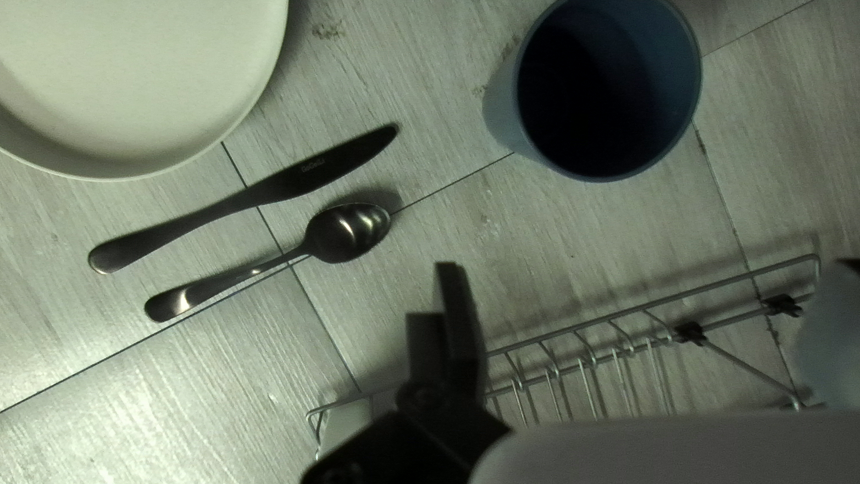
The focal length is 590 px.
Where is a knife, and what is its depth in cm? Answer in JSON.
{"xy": [305, 176], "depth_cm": 42.3}
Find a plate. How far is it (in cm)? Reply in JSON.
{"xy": [104, 79], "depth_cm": 40.7}
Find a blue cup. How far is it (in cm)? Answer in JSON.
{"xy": [591, 95], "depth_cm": 38.7}
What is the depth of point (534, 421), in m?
0.468
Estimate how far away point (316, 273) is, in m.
0.440
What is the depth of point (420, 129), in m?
0.420
